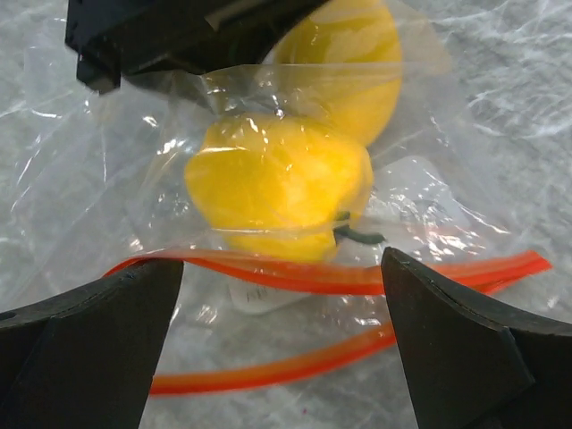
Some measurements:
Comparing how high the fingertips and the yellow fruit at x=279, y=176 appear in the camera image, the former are lower.
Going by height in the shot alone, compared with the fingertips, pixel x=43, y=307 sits lower.
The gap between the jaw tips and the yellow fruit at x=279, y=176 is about 35 millimeters.
